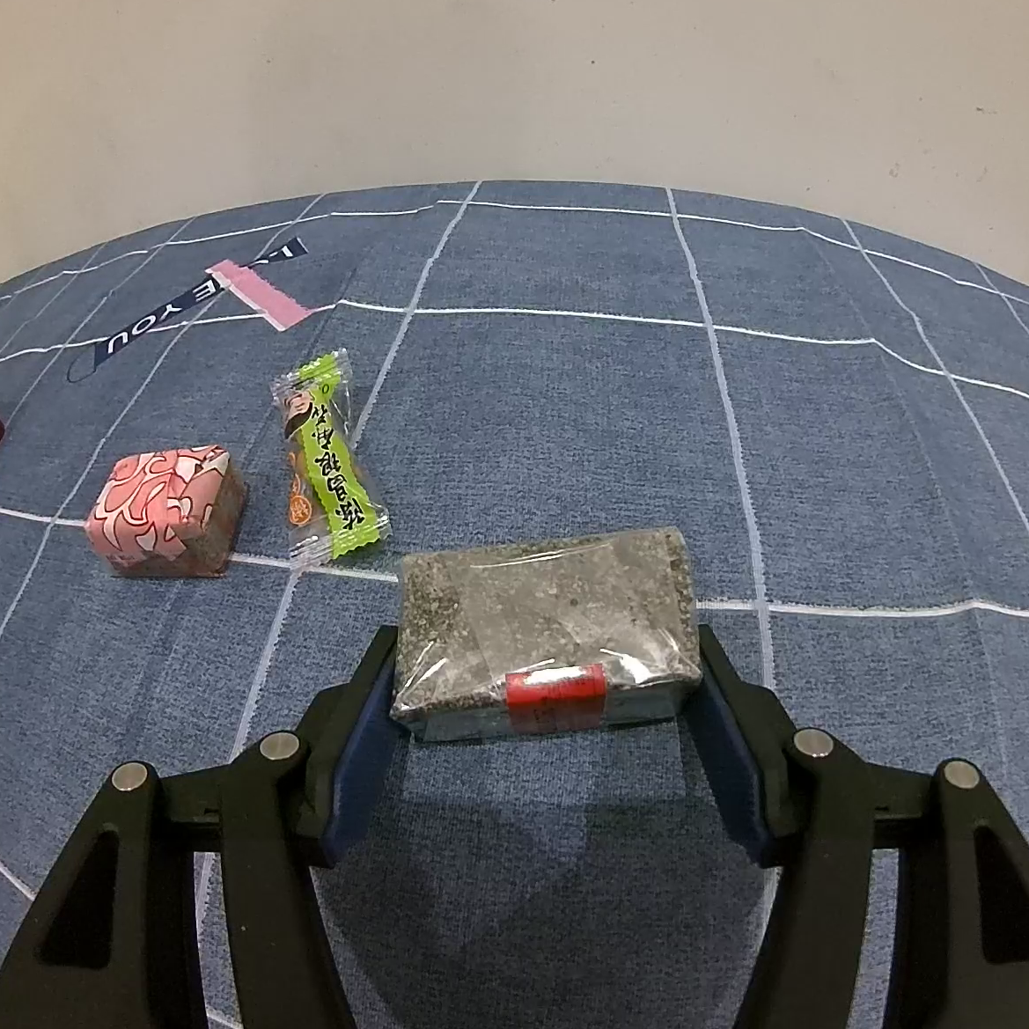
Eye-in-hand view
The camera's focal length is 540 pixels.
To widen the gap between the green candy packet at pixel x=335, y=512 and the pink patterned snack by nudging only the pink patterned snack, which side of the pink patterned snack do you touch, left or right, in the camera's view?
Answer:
Right
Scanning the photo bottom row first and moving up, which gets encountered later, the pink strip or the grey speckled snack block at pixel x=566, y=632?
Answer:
The pink strip
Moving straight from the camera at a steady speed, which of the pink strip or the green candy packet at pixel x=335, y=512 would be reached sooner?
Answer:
The green candy packet
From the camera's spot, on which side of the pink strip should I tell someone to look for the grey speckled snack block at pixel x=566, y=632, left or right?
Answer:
Right
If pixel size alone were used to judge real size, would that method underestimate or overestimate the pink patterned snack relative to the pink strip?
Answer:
Overestimate
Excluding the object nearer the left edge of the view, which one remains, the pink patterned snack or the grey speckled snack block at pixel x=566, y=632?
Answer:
The grey speckled snack block
